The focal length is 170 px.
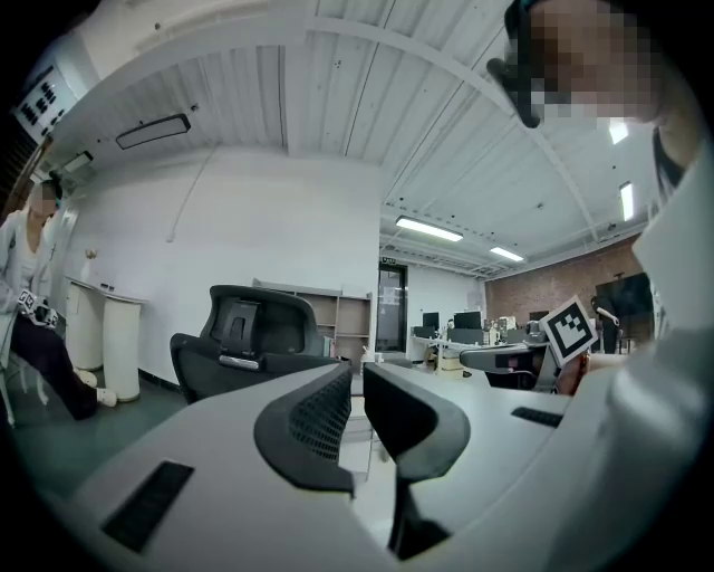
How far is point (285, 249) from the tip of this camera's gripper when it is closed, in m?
1.361

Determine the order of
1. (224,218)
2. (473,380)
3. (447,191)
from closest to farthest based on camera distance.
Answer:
1. (224,218)
2. (447,191)
3. (473,380)

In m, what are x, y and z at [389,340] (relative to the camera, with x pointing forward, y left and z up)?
(4.134, -0.836, -1.468)

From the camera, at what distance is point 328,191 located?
4.912 ft

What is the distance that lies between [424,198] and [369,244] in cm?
148.2

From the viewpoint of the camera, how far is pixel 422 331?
12.192 feet

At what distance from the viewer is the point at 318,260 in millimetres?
1345

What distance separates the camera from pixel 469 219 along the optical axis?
2.581 m

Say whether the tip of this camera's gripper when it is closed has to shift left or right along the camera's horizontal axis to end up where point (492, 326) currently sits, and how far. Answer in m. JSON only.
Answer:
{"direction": "right", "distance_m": 2.057}

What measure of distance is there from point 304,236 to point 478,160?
211.6cm

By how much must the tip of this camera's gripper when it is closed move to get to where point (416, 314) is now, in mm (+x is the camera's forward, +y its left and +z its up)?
(4127, -1552, -779)

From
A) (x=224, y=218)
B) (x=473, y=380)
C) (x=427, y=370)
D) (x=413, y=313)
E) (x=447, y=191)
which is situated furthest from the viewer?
(x=413, y=313)

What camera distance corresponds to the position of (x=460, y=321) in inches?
106.87

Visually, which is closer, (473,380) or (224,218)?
(224,218)

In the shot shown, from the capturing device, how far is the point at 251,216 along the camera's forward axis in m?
1.266

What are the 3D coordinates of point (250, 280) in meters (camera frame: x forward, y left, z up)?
(1.178, 0.825, 0.014)

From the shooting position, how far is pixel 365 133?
4.498 ft

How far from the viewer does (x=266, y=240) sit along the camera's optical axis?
1.265 meters

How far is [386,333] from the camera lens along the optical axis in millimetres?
4145

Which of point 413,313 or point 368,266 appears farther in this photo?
point 413,313

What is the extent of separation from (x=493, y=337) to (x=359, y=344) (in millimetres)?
2183

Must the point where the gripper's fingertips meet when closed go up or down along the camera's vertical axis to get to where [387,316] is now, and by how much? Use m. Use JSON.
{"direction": "down", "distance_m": 0.820}

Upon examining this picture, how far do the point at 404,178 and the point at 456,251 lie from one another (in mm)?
2464

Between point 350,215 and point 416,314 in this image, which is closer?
point 350,215

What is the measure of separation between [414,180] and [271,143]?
1788 mm

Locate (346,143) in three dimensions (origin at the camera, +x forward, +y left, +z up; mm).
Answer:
(1498, 115, 1489)

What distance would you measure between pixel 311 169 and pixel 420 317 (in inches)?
159.20
